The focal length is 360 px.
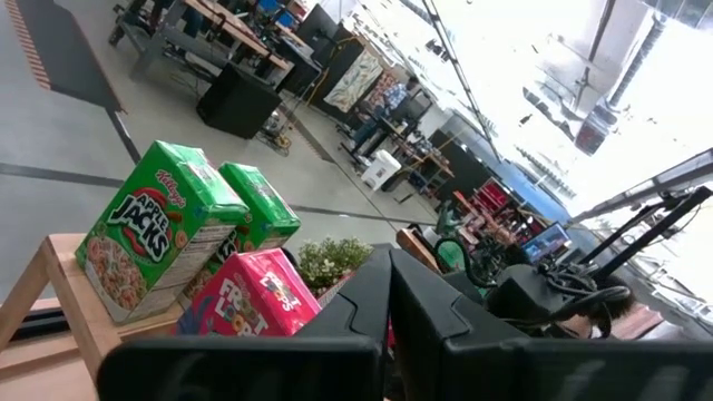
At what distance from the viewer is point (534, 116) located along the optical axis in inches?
188.41

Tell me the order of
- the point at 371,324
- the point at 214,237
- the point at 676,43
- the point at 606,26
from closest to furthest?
the point at 371,324, the point at 214,237, the point at 676,43, the point at 606,26

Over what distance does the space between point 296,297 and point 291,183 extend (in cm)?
363.3

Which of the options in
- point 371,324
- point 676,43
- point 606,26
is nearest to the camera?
point 371,324

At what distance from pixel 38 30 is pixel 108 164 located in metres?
1.484

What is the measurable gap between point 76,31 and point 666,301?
687.6 cm

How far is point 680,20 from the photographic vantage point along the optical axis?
1963 mm

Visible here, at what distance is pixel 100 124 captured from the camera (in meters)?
2.293

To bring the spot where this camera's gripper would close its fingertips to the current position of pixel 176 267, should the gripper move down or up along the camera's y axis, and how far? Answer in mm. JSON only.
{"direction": "down", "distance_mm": 27}

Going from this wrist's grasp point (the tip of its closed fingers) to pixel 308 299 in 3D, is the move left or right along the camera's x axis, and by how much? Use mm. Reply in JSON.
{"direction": "left", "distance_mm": 43}

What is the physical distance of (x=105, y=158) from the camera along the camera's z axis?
2.077m

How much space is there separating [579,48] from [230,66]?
141.53 inches

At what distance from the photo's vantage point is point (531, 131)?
15.763 feet

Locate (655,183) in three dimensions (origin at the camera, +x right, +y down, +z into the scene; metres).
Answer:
(2.365, -0.162, 2.844)

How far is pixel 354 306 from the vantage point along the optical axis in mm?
68

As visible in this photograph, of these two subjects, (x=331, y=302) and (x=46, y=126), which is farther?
(x=46, y=126)

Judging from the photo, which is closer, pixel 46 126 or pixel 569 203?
pixel 46 126

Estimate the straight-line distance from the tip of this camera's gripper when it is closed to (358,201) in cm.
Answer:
484.7

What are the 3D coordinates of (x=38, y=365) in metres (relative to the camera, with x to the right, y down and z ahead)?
(-0.320, 0.162, 0.358)

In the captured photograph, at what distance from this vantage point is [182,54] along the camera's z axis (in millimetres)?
3579

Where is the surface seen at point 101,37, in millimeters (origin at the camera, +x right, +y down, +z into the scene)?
(-2349, -1521, 3265)

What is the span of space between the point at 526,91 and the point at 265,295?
532.8 cm

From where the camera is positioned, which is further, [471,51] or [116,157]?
[471,51]

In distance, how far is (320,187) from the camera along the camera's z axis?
432.6 centimetres

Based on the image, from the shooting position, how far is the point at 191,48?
322.1cm

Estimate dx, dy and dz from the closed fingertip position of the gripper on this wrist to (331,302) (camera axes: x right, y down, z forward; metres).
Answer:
(-0.015, 0.000, -0.039)

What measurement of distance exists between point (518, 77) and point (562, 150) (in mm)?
1137
